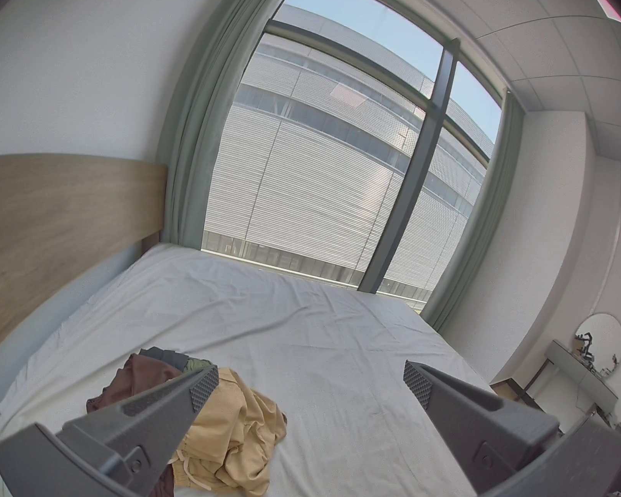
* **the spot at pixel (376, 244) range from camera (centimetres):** 163.5
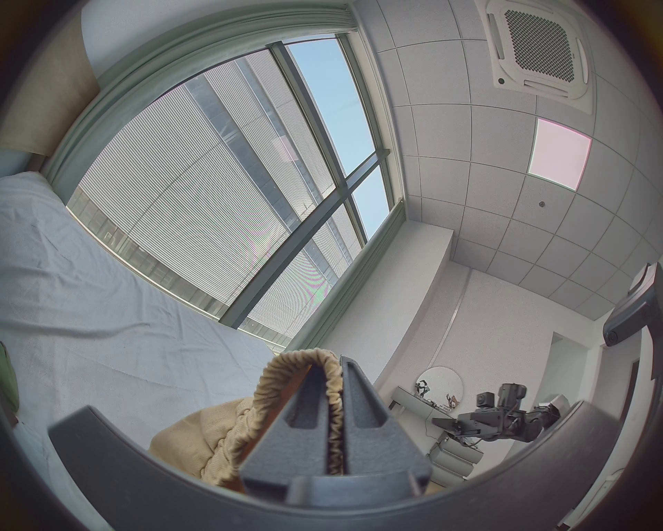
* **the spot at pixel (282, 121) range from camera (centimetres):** 111.8
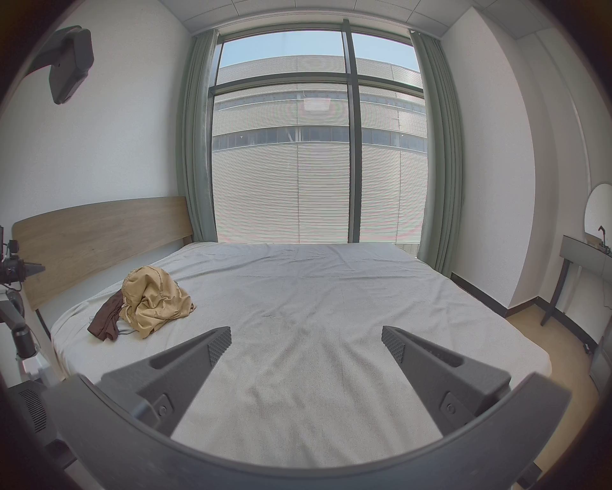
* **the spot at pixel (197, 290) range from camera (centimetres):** 67.4
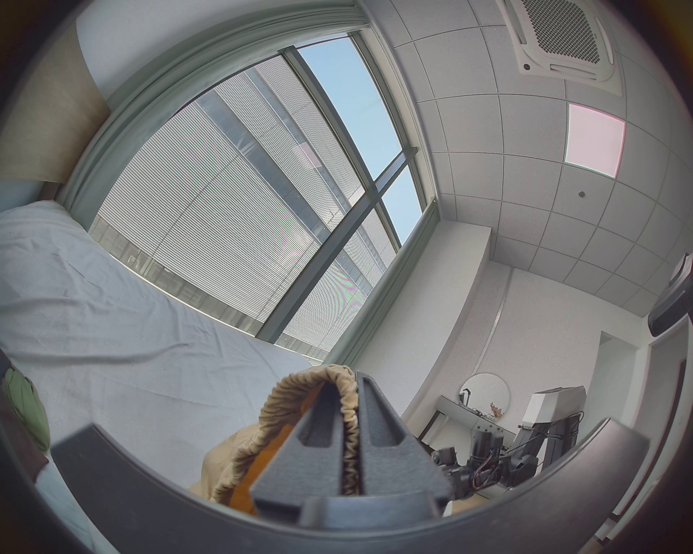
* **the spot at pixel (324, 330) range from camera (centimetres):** 176.4
